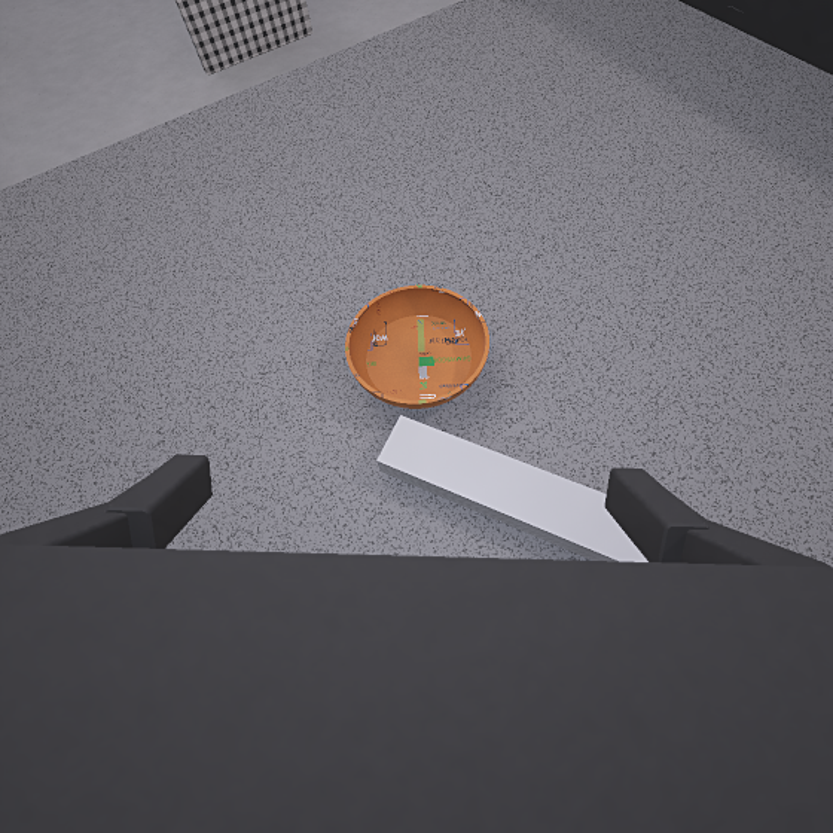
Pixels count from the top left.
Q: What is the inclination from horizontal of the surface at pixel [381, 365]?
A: 0 deg
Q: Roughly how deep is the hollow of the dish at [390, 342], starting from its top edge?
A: 1.7 cm
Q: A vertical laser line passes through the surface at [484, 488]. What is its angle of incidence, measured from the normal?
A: 0 deg
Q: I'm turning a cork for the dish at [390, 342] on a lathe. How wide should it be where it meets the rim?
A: 7.9 cm
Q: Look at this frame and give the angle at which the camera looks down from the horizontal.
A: 63 deg
